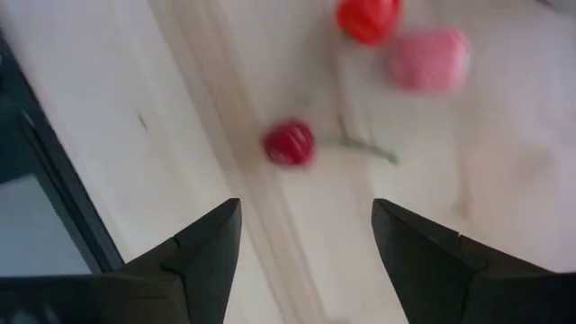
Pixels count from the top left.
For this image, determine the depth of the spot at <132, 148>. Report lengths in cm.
14.1 centimeters
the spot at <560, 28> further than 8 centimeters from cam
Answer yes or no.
yes
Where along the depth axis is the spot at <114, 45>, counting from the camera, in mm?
129 millimeters
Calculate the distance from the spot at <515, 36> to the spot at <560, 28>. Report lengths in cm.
1.9 centimeters
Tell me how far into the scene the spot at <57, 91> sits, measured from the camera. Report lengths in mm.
133 millimeters
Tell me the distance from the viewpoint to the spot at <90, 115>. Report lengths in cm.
13.6 centimeters
